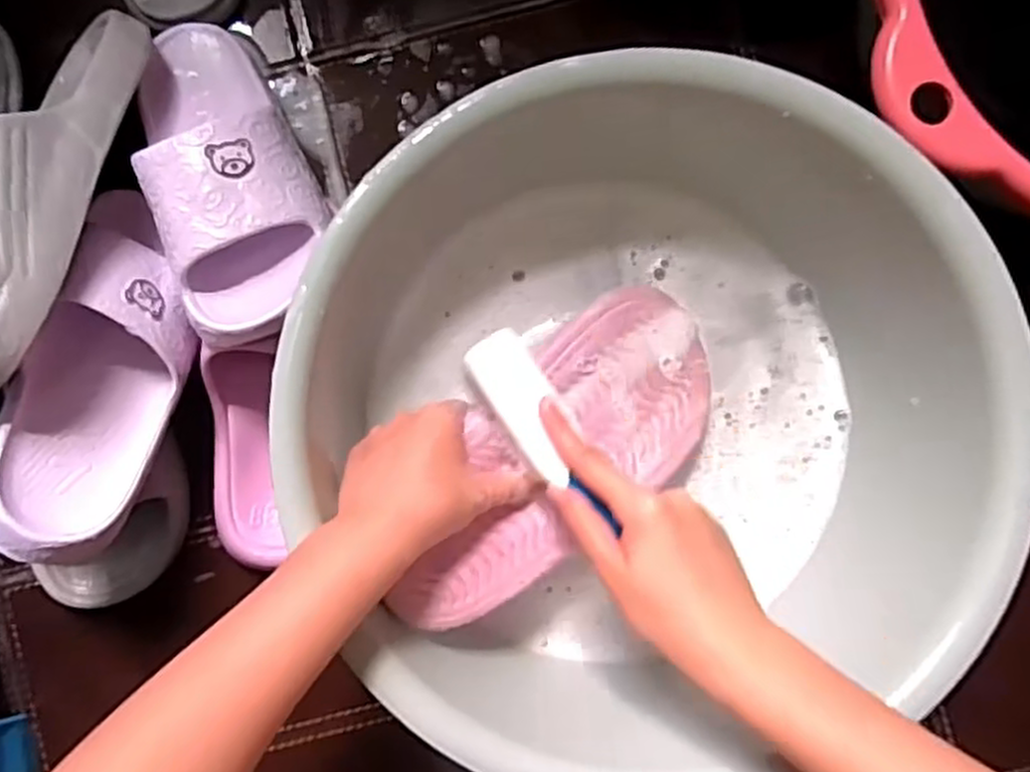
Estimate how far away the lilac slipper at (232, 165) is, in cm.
48.4
